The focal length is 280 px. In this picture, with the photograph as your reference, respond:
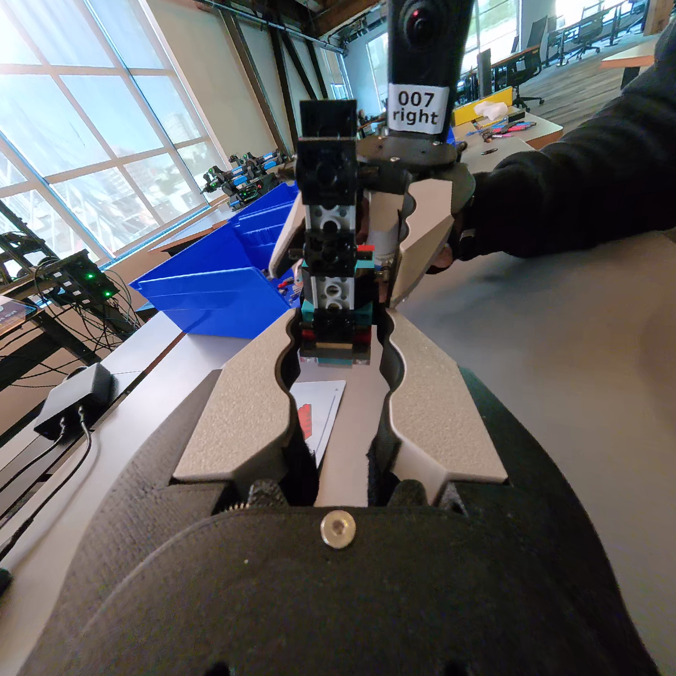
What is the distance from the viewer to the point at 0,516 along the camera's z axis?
0.272m

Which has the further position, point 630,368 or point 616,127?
point 616,127

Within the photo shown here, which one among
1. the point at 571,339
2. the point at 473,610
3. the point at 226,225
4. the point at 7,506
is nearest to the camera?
the point at 473,610

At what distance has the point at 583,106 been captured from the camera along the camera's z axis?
3368 mm

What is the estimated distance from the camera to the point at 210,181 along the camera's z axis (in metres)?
2.212

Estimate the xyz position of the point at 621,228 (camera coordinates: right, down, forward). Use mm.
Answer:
(261, -100, 260)

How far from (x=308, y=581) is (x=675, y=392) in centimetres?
21.8

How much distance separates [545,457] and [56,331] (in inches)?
93.52

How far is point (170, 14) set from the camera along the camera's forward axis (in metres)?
3.357

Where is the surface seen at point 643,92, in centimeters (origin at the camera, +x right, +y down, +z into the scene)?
(25.5, -20.5, 23.7)

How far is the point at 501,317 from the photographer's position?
0.242 m

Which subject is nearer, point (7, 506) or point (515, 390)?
point (515, 390)

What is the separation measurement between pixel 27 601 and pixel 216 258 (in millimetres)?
444

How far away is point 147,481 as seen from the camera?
62 millimetres

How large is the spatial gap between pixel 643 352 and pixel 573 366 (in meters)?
0.039

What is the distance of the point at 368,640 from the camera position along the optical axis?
0.039m

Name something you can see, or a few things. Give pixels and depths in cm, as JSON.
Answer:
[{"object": "blue parts bin", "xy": [219, 285], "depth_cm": 29.7}, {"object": "grey table", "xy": [548, 329], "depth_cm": 21.6}, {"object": "lego model", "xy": [329, 292], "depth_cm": 10.8}]

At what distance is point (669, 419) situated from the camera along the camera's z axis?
0.146 meters
